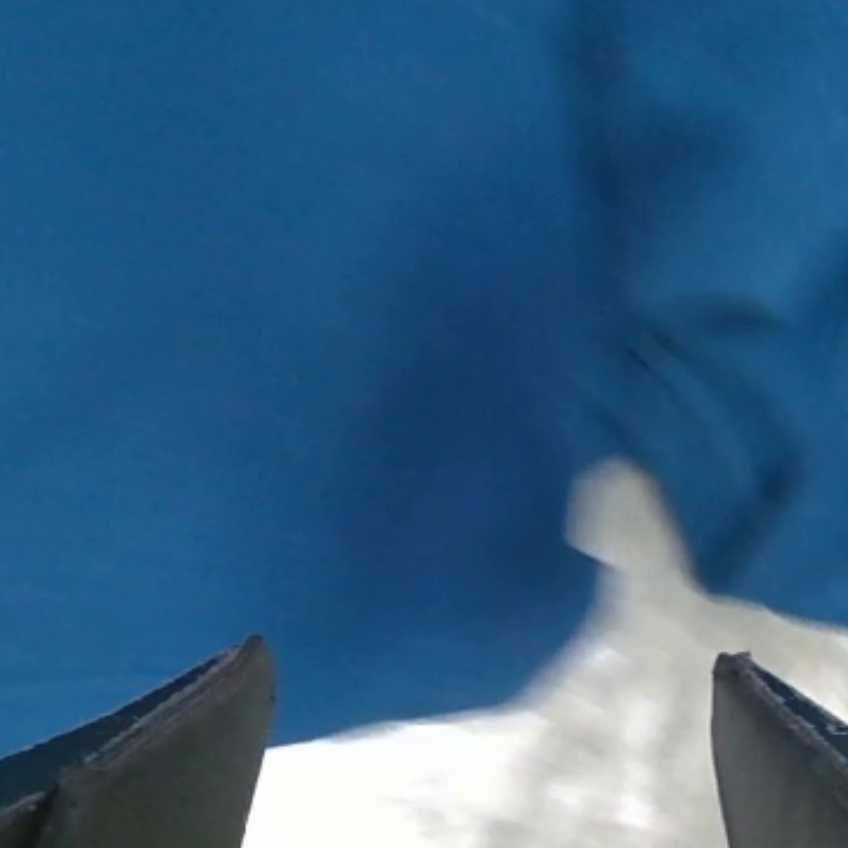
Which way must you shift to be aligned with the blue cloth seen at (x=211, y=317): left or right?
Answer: left
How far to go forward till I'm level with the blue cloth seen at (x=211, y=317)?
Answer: 10.3 cm
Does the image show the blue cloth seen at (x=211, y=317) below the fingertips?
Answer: no
